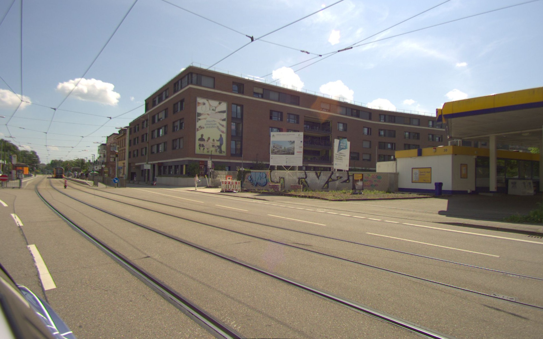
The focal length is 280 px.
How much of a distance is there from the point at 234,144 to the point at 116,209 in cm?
3481

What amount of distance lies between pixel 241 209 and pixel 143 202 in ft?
19.6

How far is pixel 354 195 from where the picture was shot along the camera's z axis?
2023cm

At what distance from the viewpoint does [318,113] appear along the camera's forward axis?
55700 millimetres

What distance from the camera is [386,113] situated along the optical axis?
65.9 metres

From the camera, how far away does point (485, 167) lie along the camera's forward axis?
71.9ft

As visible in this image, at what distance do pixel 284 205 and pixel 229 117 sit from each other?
105 feet

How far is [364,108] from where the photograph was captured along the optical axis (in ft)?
206

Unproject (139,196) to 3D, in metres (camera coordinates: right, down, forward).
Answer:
(-8.90, 1.86, 19.61)

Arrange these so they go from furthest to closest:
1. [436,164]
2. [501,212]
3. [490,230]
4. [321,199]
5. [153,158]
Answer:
[153,158], [436,164], [321,199], [501,212], [490,230]

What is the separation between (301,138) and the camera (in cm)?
2554

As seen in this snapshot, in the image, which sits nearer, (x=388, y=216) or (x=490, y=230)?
(x=490, y=230)

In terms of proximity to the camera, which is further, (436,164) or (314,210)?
(436,164)

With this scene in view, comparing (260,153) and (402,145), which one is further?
(402,145)

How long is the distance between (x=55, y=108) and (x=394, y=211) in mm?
20261

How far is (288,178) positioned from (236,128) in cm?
2195

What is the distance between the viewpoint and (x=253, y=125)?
4752 cm

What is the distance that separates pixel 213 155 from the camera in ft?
143

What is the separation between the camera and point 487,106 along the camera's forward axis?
14118mm

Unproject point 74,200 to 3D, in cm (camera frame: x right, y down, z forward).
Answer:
(-1046, 169, 1532)

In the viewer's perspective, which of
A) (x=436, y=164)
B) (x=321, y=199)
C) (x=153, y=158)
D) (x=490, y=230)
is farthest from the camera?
(x=153, y=158)

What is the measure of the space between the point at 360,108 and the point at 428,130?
2175 centimetres

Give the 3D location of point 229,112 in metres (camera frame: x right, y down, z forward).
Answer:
(-6.10, -8.71, 45.04)
